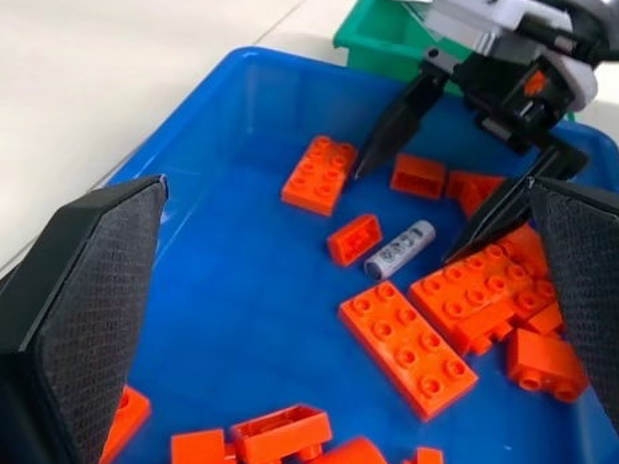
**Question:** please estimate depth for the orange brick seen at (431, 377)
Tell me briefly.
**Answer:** Somewhere near 8.5 in.

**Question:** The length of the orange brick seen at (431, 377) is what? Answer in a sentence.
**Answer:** It measures roughly 2.4 in.

